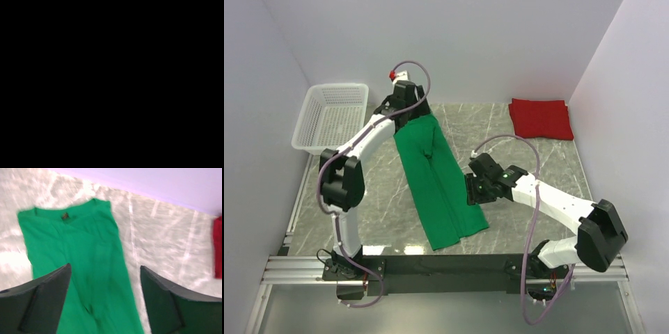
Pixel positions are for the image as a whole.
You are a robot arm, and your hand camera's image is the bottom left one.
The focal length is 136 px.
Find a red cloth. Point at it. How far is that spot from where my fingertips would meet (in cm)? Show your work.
Where the fingertips would meet: pixel (105, 268), depth ≈ 14.9 cm
Red cloth: pixel (218, 247), depth ≈ 43.4 cm
Ahead = object depth − fingertip depth = 43.4 − 14.9 = 28.5 cm
Right of the fingertips ≈ 35.6 cm
Down from the fingertips ≈ -3.1 cm
Total distance = √(ahead² + right² + down²) = √(28.5² + 35.6² + (-3.1)²) = 45.7 cm
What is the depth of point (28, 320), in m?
0.074
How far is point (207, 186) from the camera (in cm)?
32.1
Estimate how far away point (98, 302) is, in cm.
30.0
